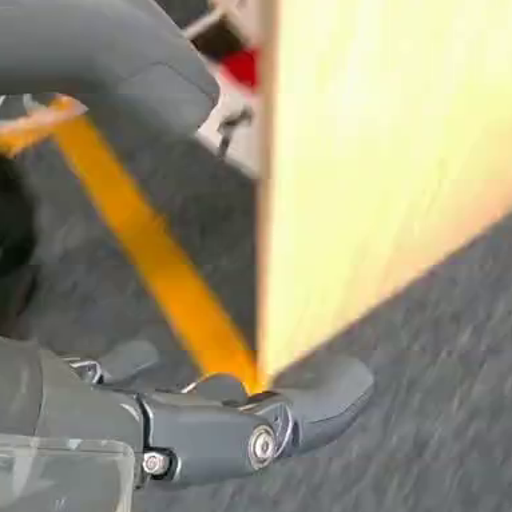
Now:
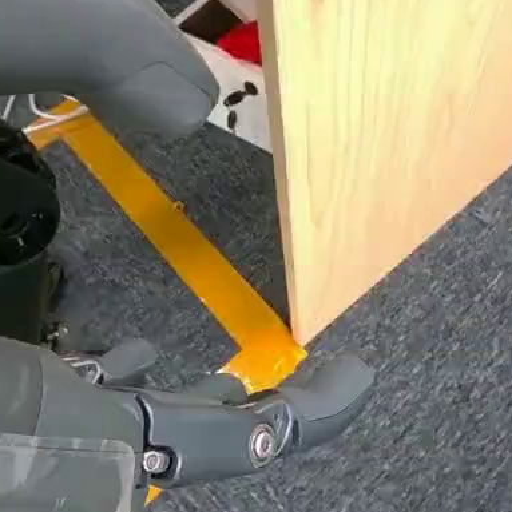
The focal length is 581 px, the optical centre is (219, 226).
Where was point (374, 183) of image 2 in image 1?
[358, 236]
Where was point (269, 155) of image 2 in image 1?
[254, 184]
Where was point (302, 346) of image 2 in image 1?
[266, 380]
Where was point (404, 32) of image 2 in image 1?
[406, 102]
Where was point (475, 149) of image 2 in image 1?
[459, 209]
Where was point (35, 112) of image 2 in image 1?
[28, 107]
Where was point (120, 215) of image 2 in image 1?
[101, 224]
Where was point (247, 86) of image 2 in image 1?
[245, 110]
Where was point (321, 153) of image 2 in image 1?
[310, 206]
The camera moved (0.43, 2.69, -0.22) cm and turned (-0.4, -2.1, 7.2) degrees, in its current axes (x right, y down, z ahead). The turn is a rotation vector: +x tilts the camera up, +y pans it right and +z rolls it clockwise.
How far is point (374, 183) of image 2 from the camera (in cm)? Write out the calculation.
Same point in image 1: (358, 236)
Lens distortion: small
With the camera's turn undone = (358, 236) rotated by (0.4, 2.1, -7.2) degrees = (381, 213)
Shift in y = 213 - 183 = 30 px
Pixels from centre = 213 - 226 = -13 px
Depth = (focal length * move down - pixels from centre * move ahead) / shift = (581 * 2.69 - (-13) * (-0.22)) / 30 = (1562.89 - 2.86) / 30 = 1560.03 / 30 = 52.0 cm
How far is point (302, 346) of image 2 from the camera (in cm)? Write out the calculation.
Same point in image 1: (266, 380)
Lens distortion: small
With the camera's turn undone = (266, 380) rotated by (0.4, 2.1, -7.2) degrees = (306, 368)
Shift in y = 368 - 346 = 22 px
Pixels from centre = 368 - 226 = 142 px
Depth = (focal length * move down - pixels from centre * move ahead) / shift = (581 * 2.69 - 142 * (-0.22)) / 22 = (1562.89 - (-31.24)) / 22 = 1594.13 / 22 = 72.5 cm
